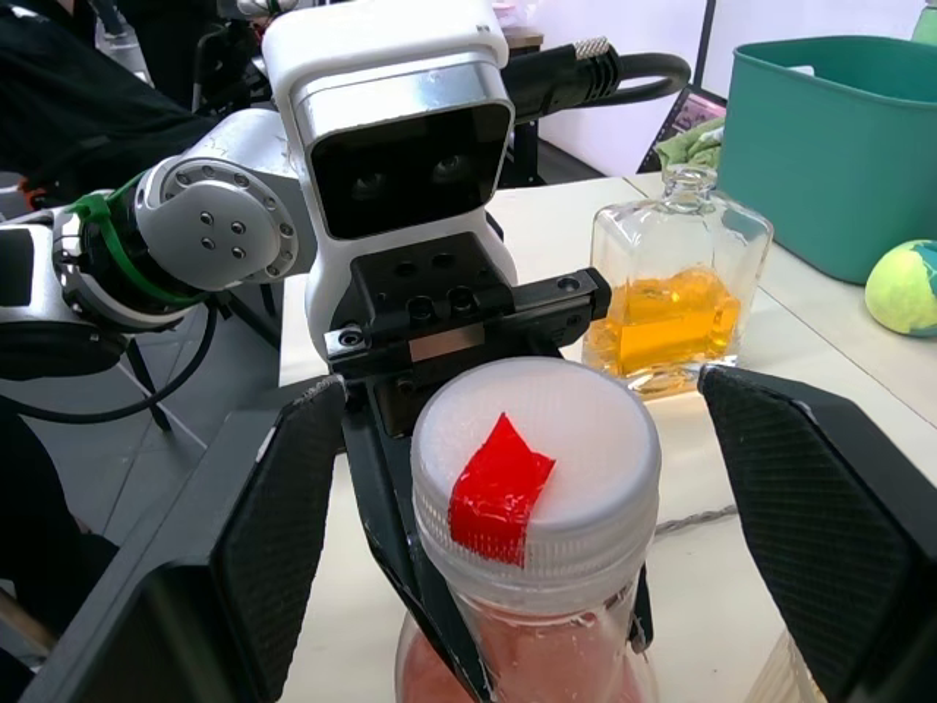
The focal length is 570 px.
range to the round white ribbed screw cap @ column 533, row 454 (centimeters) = 8
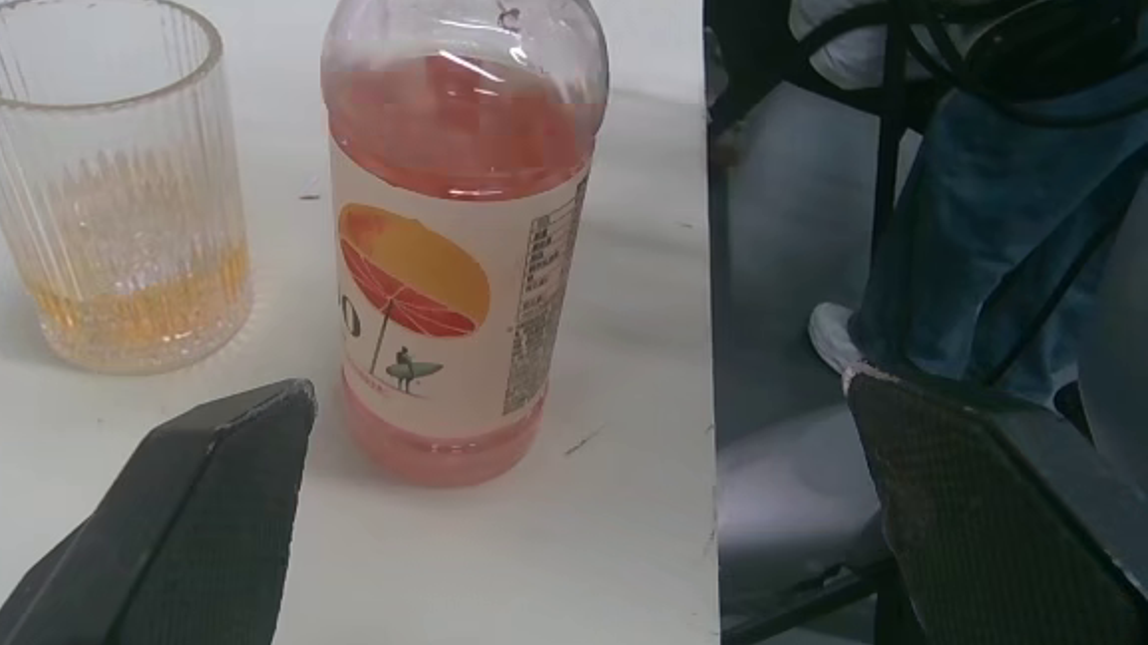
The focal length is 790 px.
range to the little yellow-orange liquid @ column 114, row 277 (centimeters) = 21
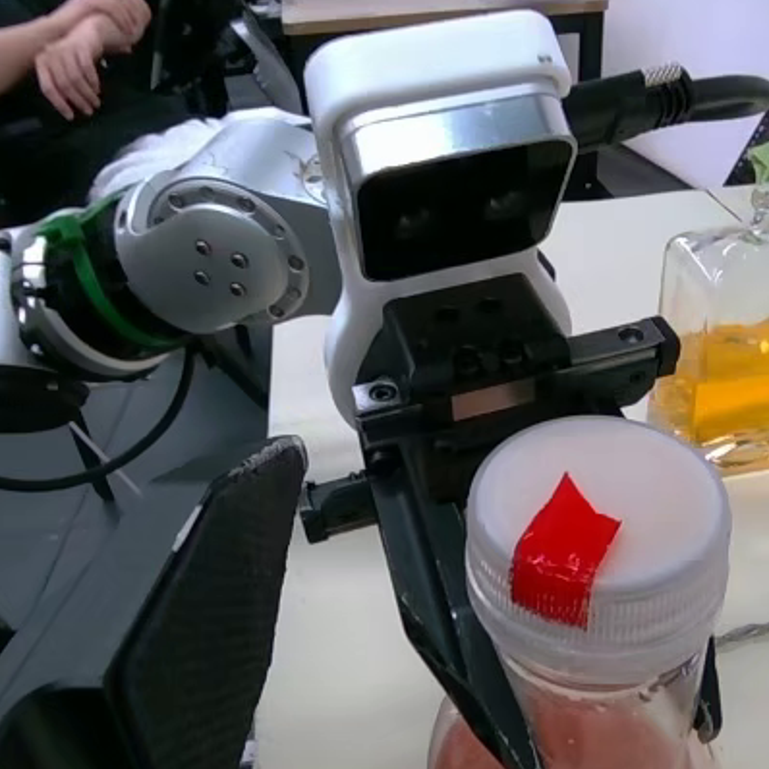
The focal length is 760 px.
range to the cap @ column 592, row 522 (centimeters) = 10
